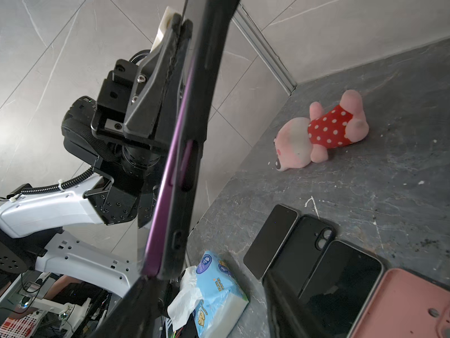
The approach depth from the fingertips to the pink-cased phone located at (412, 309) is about 59 mm.
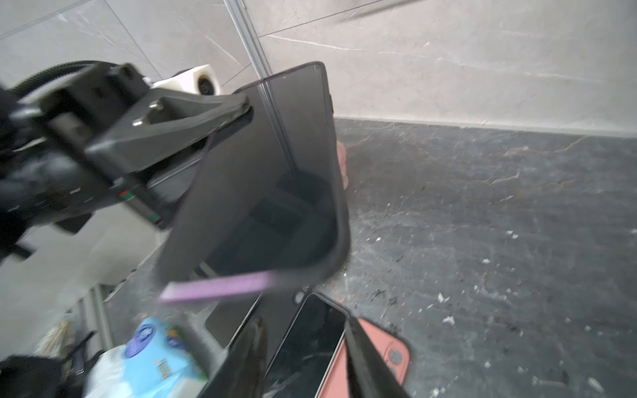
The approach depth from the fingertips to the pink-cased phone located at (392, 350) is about 100 mm.
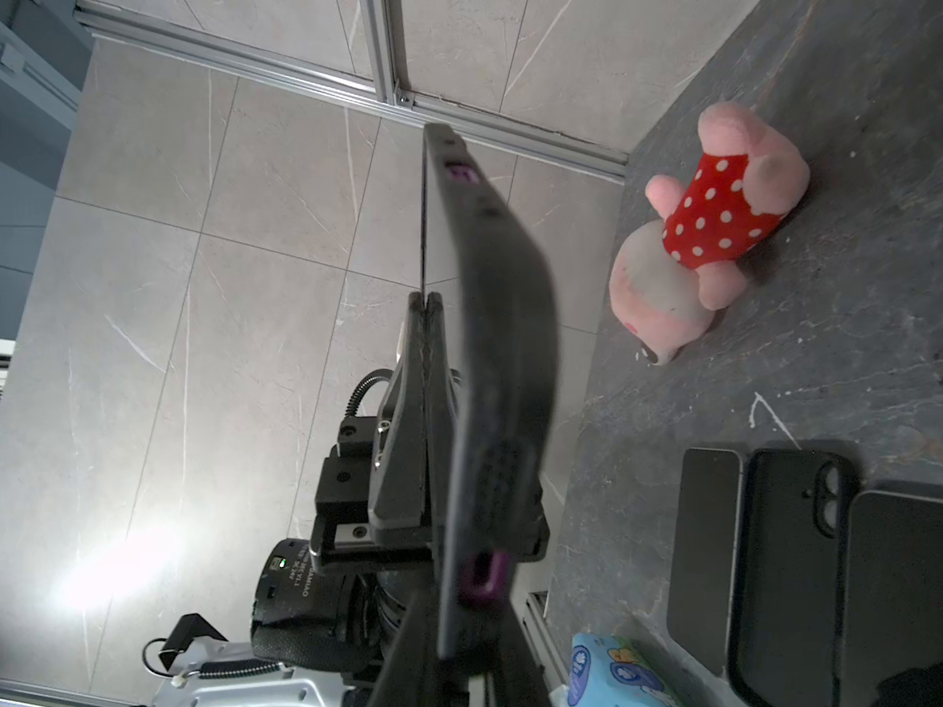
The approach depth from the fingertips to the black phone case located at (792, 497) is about 140 mm.
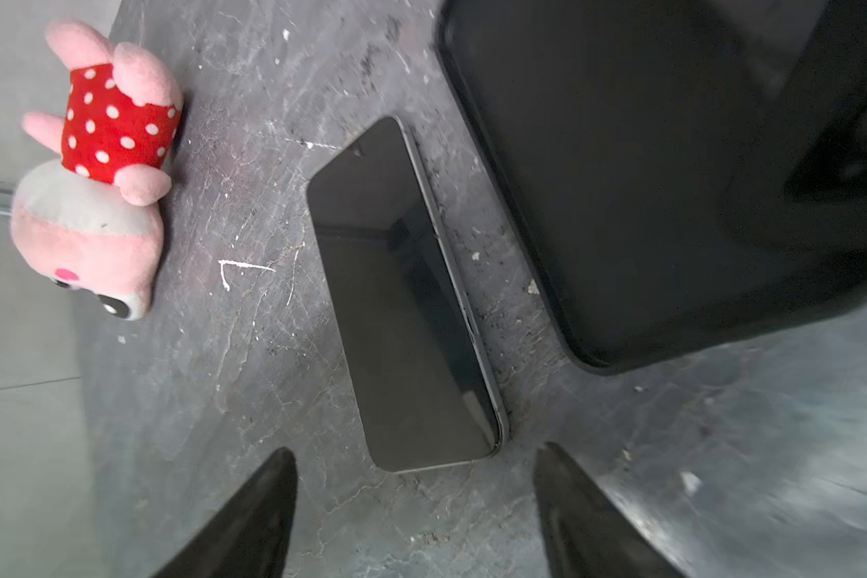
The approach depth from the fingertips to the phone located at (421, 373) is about 60 mm.
